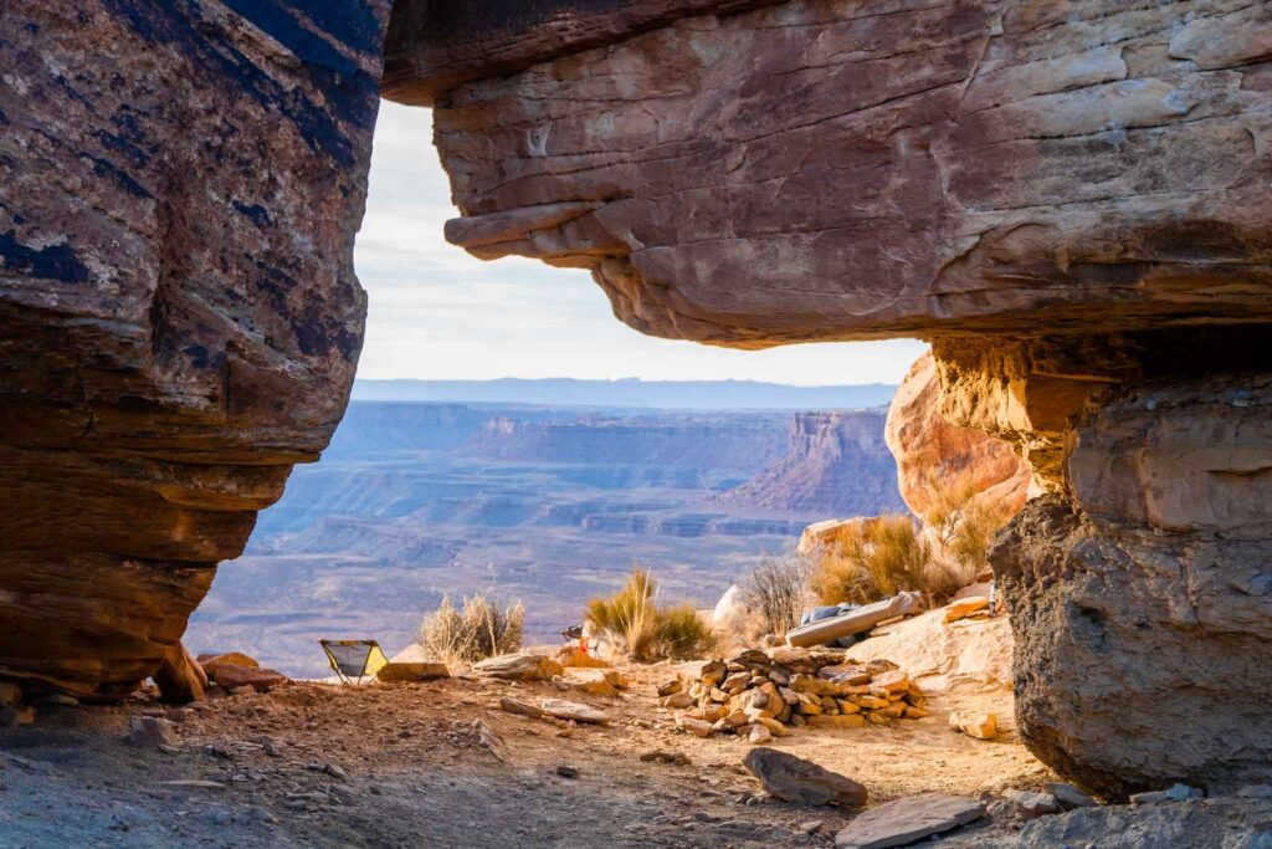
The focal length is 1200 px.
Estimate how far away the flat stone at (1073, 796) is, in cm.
524.6
